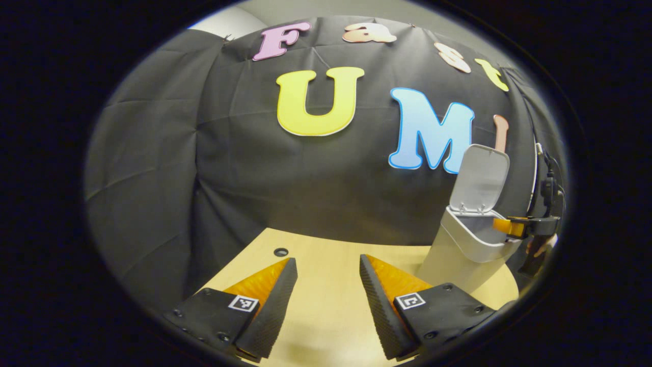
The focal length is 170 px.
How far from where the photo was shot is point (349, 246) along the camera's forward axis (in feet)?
2.10

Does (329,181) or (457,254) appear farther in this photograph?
(329,181)

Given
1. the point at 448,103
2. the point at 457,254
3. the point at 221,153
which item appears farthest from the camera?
the point at 221,153

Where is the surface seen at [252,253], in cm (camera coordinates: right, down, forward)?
(-29.4, 29.4, 55.5)

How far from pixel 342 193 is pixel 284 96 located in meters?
0.51

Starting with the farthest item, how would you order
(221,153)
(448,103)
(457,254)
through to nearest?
(221,153)
(448,103)
(457,254)

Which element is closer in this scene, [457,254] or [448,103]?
[457,254]

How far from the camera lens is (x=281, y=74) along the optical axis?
0.53 meters

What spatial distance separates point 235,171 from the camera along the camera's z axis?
66.9 cm

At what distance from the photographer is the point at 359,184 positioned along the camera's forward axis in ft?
1.91

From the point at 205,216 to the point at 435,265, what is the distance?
44.16 inches

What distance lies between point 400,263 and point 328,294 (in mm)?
310

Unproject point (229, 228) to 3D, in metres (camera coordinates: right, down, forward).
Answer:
(-0.539, 0.253, 0.769)

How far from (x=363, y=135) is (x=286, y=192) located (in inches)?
15.35

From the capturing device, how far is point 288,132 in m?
0.58

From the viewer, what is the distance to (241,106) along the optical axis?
0.59 metres

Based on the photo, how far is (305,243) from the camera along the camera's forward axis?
25.79 inches

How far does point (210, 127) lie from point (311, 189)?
0.67 m

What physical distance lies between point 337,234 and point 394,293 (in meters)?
0.60

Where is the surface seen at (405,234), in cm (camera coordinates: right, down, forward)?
(33.2, 22.0, 60.3)

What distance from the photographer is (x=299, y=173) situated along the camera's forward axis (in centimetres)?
61.4

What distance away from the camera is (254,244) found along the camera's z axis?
615 mm
